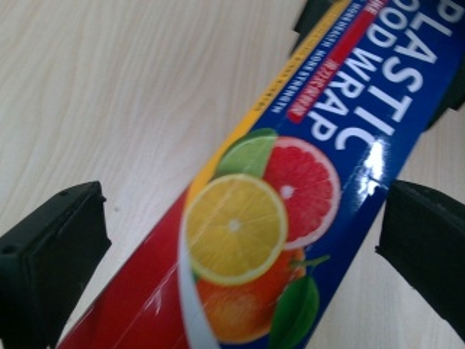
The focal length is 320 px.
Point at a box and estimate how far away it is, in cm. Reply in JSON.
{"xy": [268, 226], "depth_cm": 9.1}
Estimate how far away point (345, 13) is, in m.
0.116
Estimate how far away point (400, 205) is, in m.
0.083
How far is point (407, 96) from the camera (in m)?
0.107
